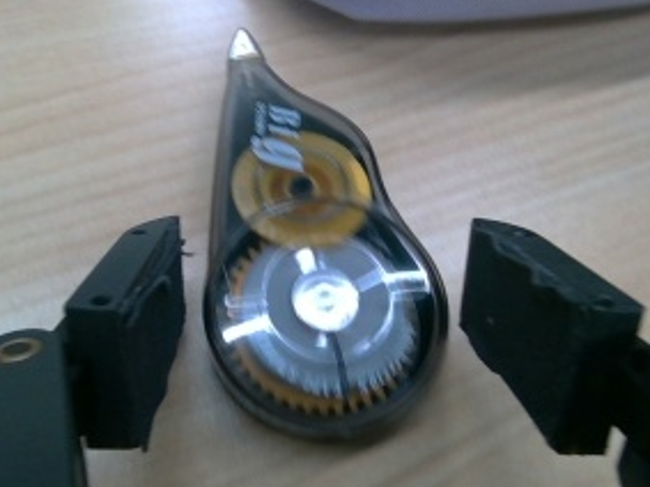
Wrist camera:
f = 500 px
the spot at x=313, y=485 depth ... 9.7 centimetres
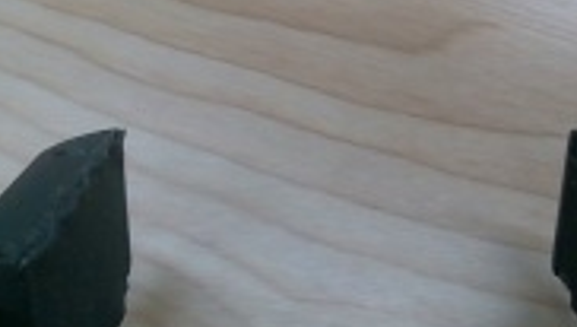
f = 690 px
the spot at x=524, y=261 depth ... 11.3 centimetres
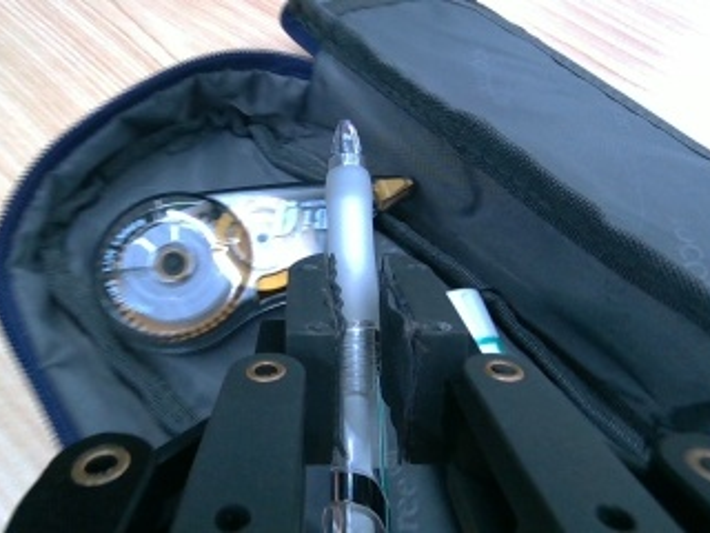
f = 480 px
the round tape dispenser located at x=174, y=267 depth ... 13.8 centimetres
